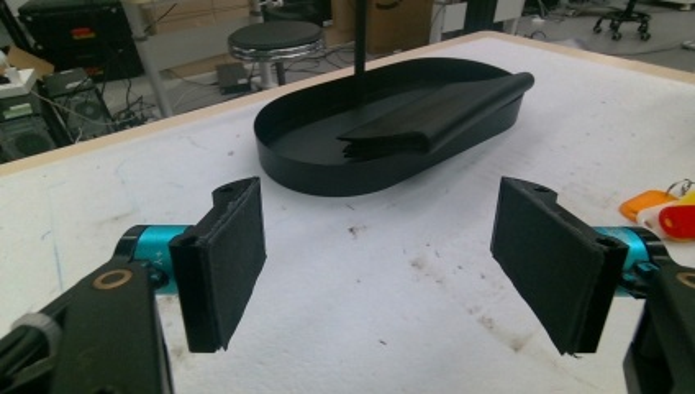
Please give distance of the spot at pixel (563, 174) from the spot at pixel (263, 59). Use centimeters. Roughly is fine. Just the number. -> 96
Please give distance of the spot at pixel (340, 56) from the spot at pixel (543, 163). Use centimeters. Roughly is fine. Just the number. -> 235
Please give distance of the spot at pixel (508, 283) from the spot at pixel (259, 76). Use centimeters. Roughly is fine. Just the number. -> 209
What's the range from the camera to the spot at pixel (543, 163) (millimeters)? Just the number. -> 305
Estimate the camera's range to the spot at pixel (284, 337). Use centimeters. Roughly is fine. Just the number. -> 18
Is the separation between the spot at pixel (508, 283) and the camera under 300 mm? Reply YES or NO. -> YES.
